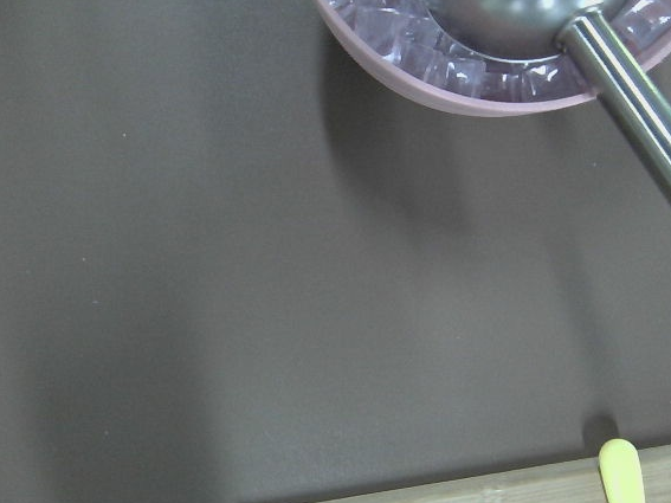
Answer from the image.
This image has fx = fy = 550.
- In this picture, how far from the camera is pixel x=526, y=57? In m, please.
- Around 0.245 m.
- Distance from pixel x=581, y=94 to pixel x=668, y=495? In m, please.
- Around 0.238 m.
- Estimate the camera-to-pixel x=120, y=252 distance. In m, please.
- Around 0.317 m.
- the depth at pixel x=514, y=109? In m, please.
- Around 0.229 m.
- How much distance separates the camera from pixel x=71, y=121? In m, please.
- Around 0.318 m.
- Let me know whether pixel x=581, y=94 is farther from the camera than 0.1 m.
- Yes.
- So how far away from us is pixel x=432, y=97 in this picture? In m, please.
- Around 0.235 m.
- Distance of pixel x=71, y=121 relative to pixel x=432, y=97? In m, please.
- Around 0.211 m.
